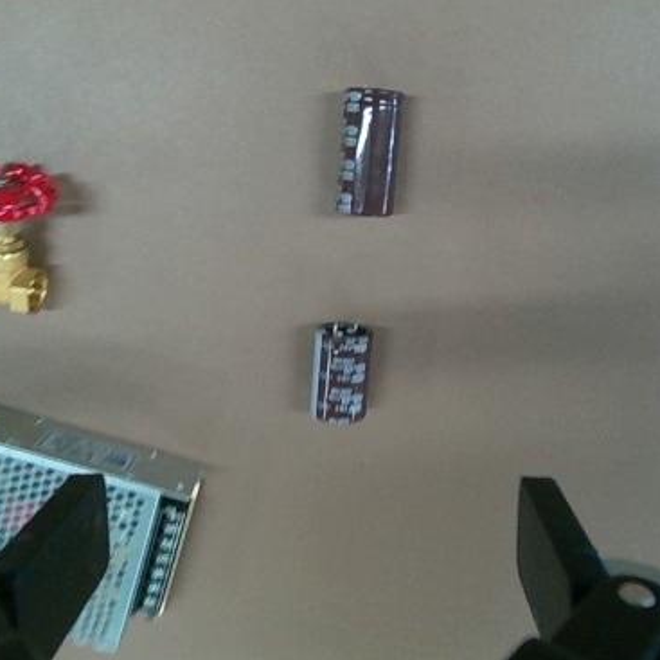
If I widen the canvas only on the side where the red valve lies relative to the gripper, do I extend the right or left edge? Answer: left
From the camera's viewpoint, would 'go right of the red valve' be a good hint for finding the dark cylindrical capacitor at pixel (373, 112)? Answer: yes
